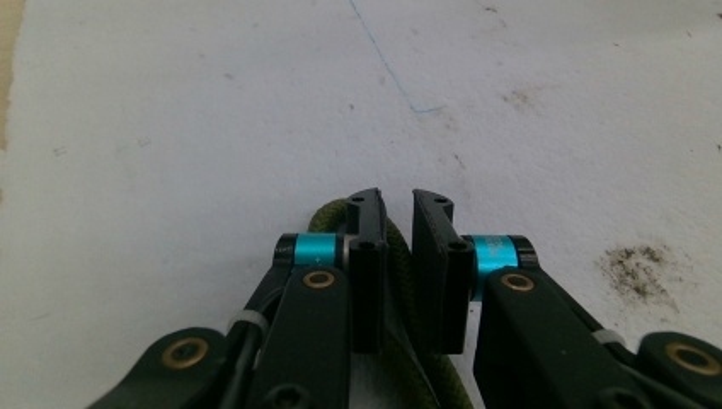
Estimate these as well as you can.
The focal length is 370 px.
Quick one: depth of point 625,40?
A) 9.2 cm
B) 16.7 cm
B) 16.7 cm
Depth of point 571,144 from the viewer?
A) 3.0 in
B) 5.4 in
B) 5.4 in
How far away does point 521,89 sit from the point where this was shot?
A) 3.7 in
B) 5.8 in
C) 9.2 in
B) 5.8 in
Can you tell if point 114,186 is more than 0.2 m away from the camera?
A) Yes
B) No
B) No
